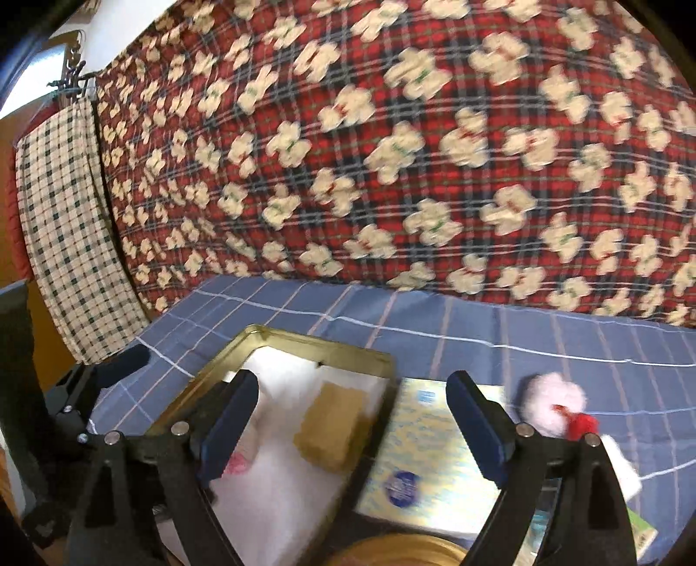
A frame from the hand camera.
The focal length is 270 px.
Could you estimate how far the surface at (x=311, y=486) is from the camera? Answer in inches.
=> 7.4 in
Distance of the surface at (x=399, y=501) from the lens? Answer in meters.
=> 0.136 m
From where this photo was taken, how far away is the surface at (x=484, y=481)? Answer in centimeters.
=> 13.3 cm
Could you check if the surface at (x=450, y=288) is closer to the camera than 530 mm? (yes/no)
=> yes
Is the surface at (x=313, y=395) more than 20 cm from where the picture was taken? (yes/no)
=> yes
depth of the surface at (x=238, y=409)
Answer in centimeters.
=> 8.5 cm
